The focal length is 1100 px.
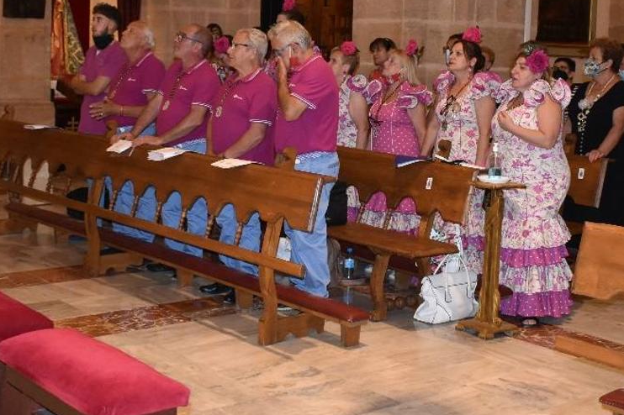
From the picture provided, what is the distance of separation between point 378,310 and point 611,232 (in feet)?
7.93

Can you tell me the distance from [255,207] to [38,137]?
2.90m

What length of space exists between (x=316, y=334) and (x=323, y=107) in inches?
50.9

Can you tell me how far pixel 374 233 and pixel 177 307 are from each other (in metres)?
1.26

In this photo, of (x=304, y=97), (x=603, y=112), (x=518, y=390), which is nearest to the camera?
(x=518, y=390)

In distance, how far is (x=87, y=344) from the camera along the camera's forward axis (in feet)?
8.46

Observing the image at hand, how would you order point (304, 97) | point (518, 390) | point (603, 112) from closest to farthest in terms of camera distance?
point (518, 390) < point (304, 97) < point (603, 112)

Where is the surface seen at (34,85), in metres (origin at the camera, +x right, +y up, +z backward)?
(-3.01, 1.33, -11.92)

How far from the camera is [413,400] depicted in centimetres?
497

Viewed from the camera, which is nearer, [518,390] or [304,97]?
[518,390]

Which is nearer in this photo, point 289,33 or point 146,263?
point 289,33

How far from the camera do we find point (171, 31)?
1291 centimetres

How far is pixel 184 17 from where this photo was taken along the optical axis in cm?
1299

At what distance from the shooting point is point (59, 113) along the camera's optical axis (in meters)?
13.8

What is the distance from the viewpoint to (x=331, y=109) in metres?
6.30

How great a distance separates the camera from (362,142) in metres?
7.69

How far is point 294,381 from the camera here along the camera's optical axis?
17.0ft

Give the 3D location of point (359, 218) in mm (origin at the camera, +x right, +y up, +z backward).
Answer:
(318, -76, -7333)

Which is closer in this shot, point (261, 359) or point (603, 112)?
point (261, 359)

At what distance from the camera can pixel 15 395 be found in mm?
2683

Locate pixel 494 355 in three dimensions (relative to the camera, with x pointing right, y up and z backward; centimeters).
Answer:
(96, -78, -575)

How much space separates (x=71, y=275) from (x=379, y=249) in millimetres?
2235

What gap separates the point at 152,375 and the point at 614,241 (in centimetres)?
235
